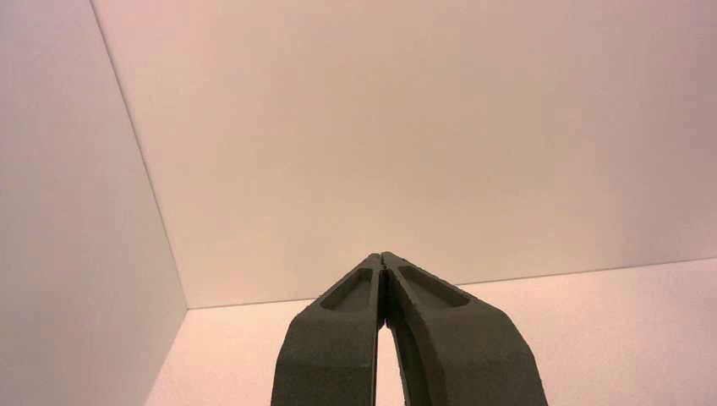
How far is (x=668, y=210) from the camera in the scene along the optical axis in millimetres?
628

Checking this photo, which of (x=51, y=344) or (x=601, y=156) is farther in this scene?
(x=601, y=156)

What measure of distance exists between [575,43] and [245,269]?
0.604 meters

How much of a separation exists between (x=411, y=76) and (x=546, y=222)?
1.122 feet

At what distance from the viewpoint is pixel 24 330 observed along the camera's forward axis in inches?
13.39

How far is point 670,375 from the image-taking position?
48.0 centimetres

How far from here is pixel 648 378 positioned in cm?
47.8

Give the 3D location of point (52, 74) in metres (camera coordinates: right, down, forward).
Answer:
(-0.326, -0.141, 0.387)

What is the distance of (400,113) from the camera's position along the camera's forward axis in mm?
523

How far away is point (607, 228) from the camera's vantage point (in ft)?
2.081

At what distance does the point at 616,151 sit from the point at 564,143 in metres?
0.092

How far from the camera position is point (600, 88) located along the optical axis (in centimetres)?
52.6

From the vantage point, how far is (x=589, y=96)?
53.0 cm

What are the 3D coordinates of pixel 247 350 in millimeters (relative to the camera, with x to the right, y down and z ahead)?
(-171, 224, 565)

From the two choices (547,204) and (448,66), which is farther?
(547,204)

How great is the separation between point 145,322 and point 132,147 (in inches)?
9.89

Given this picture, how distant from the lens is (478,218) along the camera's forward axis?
23.91 inches

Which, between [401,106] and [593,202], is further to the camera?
[593,202]

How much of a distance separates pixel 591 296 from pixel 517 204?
205 mm

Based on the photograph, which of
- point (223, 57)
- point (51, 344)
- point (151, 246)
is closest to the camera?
point (51, 344)

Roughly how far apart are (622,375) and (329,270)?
44.5cm

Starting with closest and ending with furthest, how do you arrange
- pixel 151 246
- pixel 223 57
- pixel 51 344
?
pixel 51 344 < pixel 223 57 < pixel 151 246

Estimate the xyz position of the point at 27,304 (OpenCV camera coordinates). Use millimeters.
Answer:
(-313, 94, 344)
